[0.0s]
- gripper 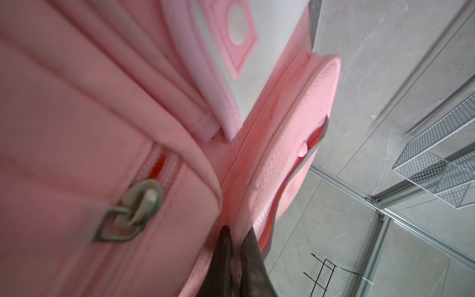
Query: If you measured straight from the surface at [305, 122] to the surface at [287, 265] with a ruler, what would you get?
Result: 0.839 m
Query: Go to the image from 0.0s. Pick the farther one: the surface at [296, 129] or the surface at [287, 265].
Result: The surface at [287, 265]
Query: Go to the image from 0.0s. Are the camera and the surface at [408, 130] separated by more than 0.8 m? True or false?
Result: False
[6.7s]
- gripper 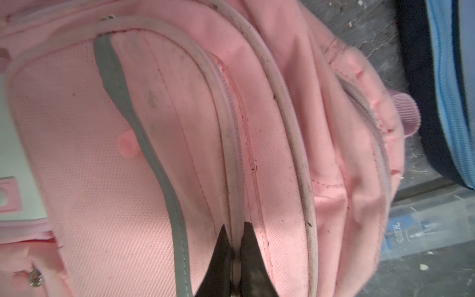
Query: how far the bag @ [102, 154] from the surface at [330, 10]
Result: 0.194 m
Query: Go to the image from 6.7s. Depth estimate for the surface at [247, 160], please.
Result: 0.099 m
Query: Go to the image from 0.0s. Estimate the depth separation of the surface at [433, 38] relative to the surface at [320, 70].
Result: 0.217 m
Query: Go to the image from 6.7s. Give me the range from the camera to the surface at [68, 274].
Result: 0.101 m
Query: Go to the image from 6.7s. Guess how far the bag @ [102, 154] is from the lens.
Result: 0.095 m
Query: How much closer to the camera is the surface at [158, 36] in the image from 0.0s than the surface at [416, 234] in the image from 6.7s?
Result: 0.118 m
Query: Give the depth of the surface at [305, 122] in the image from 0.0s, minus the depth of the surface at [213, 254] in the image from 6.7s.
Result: 0.034 m
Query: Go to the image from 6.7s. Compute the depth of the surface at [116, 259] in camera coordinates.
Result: 0.095 m
